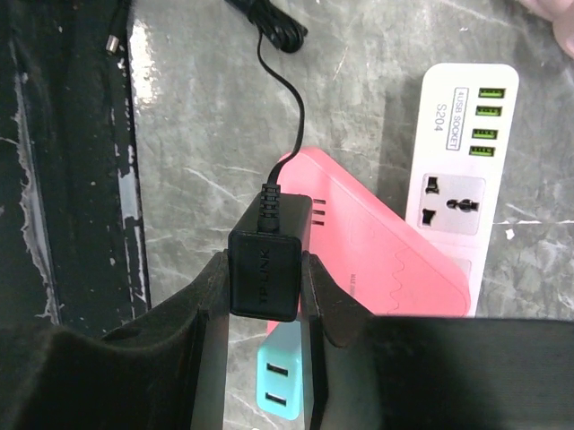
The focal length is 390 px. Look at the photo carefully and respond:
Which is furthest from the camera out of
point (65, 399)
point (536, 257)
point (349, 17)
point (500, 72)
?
point (536, 257)

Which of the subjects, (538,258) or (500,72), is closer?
(500,72)

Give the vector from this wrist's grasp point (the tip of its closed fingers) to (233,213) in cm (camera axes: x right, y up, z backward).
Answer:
(-3.0, 1.9, -11.1)

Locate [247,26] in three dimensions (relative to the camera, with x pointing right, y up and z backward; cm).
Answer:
(-2.4, 11.3, -23.1)

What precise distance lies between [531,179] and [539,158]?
0.60 inches

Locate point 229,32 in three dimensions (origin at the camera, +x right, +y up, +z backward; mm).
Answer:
(-35, 109, -232)

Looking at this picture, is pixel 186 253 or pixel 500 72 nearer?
pixel 500 72

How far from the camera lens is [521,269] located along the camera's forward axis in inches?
11.17

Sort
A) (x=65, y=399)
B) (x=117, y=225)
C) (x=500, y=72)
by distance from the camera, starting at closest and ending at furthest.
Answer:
(x=65, y=399)
(x=500, y=72)
(x=117, y=225)

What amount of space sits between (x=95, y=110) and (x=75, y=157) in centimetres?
3.2

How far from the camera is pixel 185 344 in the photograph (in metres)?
0.069

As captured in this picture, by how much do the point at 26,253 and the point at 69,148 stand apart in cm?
7.7

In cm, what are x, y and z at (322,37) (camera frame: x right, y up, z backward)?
(2.1, 10.8, -23.5)

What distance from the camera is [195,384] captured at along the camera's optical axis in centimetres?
7.4

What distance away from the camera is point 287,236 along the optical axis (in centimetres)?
13.2

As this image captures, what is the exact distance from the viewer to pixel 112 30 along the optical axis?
0.226 m

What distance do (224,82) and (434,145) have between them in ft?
0.430

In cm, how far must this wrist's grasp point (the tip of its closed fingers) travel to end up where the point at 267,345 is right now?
7.5

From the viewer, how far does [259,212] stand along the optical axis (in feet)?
0.456

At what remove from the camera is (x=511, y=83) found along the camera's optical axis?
205 mm

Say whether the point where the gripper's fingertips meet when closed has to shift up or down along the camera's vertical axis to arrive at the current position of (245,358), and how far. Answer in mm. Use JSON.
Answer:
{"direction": "down", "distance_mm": 89}

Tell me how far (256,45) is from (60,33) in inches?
4.49

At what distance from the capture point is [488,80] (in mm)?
207

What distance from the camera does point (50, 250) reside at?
10.13 inches

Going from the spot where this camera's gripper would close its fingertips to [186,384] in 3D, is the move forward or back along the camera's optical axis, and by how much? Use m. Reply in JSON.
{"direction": "back", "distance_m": 0.080}

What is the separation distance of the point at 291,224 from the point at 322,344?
0.082 meters

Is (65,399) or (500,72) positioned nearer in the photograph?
(65,399)
